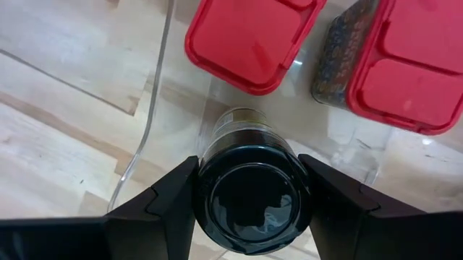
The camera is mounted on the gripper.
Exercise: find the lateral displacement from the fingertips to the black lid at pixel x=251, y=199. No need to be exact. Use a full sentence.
The left/right displacement of the black lid at pixel x=251, y=199 relative to the tool tip is 3mm left.

